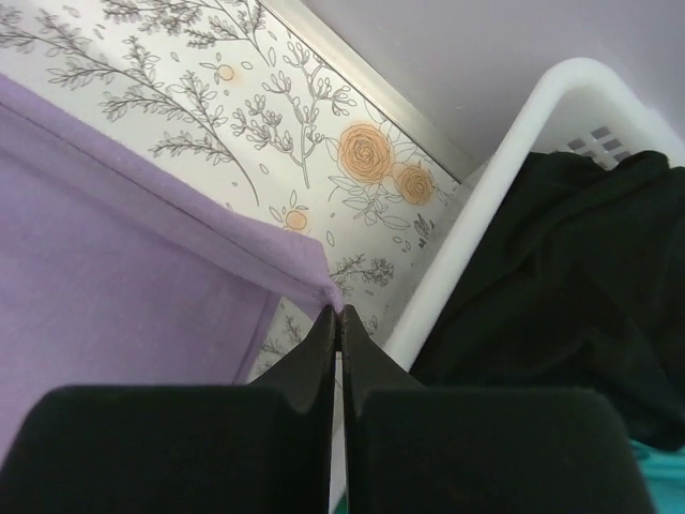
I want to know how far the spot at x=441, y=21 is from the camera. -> about 23.8 cm
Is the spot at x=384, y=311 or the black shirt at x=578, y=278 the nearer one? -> the black shirt at x=578, y=278
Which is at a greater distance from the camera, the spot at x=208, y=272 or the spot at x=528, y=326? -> the spot at x=208, y=272
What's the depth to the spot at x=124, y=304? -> about 20.6 cm
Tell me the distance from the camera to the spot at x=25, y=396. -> about 19.3 cm
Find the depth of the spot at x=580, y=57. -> about 21.3 cm
